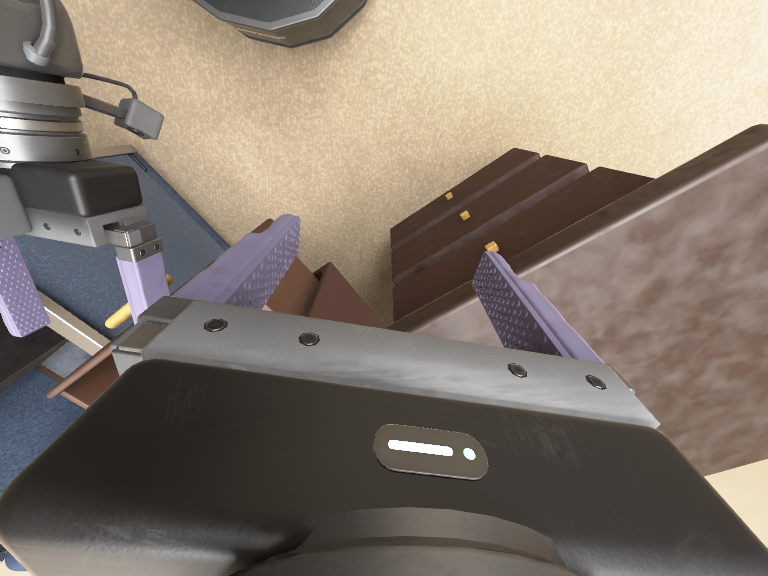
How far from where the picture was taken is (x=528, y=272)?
16.23 inches

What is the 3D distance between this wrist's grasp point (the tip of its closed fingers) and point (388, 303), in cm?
116.6

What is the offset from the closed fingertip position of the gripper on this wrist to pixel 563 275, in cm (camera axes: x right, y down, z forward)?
(24.3, 0.5, 22.9)

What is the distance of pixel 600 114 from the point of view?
98.4 cm

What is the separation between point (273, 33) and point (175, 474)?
3.150ft

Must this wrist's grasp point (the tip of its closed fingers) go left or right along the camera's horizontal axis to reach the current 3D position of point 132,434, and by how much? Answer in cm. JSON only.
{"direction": "left", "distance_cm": 4.0}

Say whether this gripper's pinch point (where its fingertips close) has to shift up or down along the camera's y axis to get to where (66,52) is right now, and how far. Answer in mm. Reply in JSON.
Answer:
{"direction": "up", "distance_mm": 122}

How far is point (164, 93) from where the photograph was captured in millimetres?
962

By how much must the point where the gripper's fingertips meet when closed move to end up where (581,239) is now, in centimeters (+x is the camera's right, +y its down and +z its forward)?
(25.4, -4.1, 20.7)

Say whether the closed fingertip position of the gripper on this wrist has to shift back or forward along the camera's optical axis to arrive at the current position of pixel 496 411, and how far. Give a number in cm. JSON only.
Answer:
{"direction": "back", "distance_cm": 12.4}

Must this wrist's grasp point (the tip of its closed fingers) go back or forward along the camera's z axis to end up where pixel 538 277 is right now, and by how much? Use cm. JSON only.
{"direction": "forward", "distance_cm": 23.1}

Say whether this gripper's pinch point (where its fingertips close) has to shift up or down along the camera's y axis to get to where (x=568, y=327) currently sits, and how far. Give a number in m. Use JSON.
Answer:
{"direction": "down", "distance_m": 0.038}

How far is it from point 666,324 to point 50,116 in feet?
2.308

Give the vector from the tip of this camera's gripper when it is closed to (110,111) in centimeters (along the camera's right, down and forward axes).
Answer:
(-21.4, -11.3, 4.6)

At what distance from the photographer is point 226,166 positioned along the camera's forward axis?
106.9cm

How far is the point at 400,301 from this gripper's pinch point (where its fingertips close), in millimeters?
454

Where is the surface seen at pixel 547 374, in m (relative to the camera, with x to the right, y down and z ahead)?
(0.040, 0.021, 0.074)

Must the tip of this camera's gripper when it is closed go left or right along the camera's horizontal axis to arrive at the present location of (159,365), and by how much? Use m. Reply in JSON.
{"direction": "left", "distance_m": 0.045}

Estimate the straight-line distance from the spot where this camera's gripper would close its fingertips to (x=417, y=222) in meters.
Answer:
0.805

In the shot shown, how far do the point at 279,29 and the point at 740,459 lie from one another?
53.72 inches
